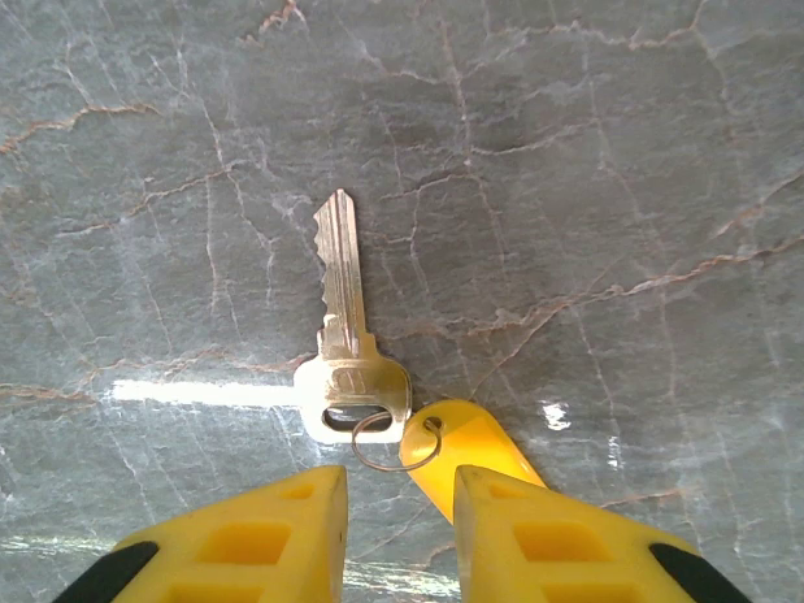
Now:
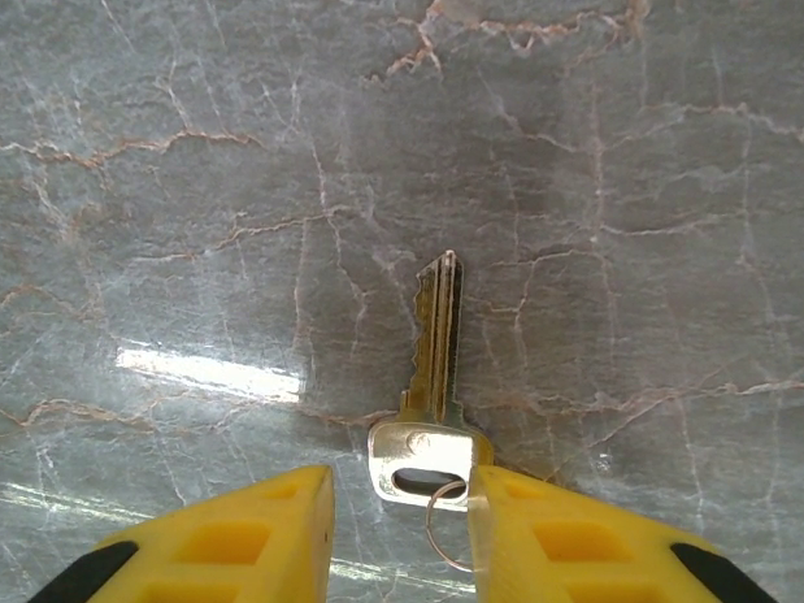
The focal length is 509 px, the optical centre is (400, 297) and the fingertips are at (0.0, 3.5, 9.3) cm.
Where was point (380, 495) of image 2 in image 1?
[315, 439]
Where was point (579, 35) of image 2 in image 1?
out of view
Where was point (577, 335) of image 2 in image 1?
[469, 256]
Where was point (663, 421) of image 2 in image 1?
[562, 330]
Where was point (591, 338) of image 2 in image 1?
[482, 257]
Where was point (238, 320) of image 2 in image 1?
[159, 282]
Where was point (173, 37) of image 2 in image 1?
[64, 20]
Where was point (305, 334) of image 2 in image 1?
[223, 288]
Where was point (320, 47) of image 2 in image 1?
[197, 15]
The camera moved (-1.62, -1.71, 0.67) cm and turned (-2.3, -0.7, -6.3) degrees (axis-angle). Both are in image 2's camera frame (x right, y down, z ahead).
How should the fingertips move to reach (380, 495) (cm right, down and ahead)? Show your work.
In image 1: (315, 439)
Lens distortion: small
Without the rotation = (315, 439) rotated by (2.3, 0.7, 6.3) degrees = (308, 407)
Parallax in y = 407 - 495 = -88 px
Pixels from centre = 407 - 297 = 110 px
Depth = (focal length * move down - pixels from centre * move ahead) / parallax = (509 * (-1.71) - 110 * 0.67) / (-88) = (-870.39 - 73.7) / (-88) = -944.09 / (-88) = 10.7 cm
Right of the camera = (x - centre x) * depth / focal length = (380 - 400) * 10.7 / 509 = -0.4 cm
Down from the camera = (y - centre y) * depth / focal length = (495 - 297) * 10.7 / 509 = 4.2 cm
Offset = (right, down, depth) - fingertips = (-0.4, 4.2, 10.7) - (0.0, 3.5, 9.3) = (-0.4, 0.7, 1.4) cm
If I closed now, would that point be between the fingertips? maybe
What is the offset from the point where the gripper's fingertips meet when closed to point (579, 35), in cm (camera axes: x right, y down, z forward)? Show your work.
In image 1: out of view, so can't triangulate
Estimated depth ~ 7.6 cm
Right of the camera = (x - centre x) * depth / focal length = (579 - 400) * 7.6 / 509 = 2.7 cm
Down from the camera = (y - centre y) * depth / focal length = (35 - 297) * 7.6 / 509 = -3.9 cm
Offset = (right, down, depth) - fingertips = (2.7, -3.9, 7.6) - (0.0, 3.5, 9.3) = (2.7, -7.4, -1.7) cm
If I closed now, would that point be between the fingertips? no
